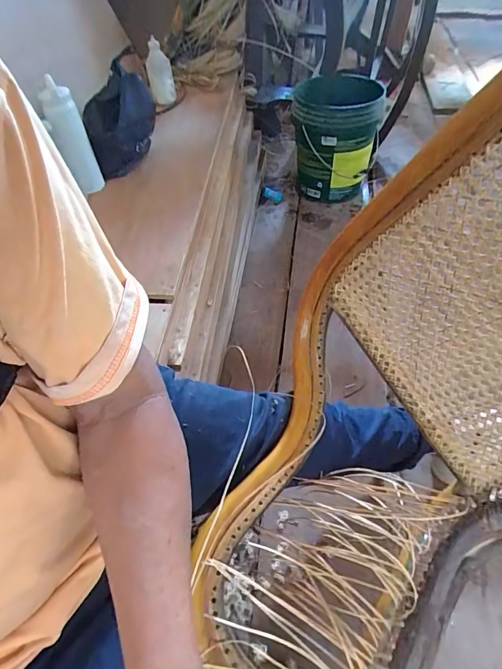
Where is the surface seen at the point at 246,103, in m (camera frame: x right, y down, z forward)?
(-0.018, -0.864, 1.484)

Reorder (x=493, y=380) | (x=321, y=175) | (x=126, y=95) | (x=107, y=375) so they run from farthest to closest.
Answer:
(x=321, y=175), (x=126, y=95), (x=493, y=380), (x=107, y=375)

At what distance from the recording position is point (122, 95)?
932 mm

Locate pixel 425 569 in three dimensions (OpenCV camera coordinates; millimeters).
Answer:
(229, 309, 522)

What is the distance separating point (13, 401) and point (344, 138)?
1232 mm

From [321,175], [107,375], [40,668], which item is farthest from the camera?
[321,175]

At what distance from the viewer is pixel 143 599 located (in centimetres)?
24.6

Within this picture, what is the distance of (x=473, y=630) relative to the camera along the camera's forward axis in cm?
64.2

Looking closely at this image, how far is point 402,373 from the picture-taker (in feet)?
1.732

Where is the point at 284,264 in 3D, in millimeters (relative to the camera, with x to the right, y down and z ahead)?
(111, -232, 1312)

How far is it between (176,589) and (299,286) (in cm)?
103.5

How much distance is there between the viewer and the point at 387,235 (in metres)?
0.462

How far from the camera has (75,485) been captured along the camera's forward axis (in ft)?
0.995

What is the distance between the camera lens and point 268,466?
52.0 cm

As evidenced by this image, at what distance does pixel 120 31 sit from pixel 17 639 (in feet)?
5.057

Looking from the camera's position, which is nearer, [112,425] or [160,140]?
[112,425]

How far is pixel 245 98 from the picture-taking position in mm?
1423

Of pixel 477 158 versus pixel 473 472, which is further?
pixel 473 472

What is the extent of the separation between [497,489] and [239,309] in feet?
2.591

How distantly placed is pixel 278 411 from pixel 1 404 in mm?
364

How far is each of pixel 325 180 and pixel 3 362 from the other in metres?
1.305

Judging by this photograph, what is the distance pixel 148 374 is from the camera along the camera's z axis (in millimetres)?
306

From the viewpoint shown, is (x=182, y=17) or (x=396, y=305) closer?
(x=396, y=305)
